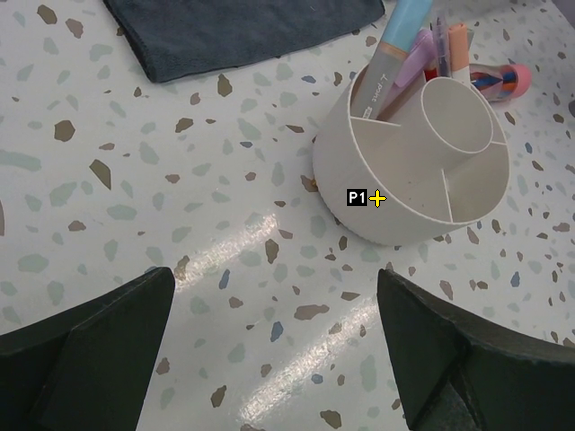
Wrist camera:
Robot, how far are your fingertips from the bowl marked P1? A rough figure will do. 0.12 metres
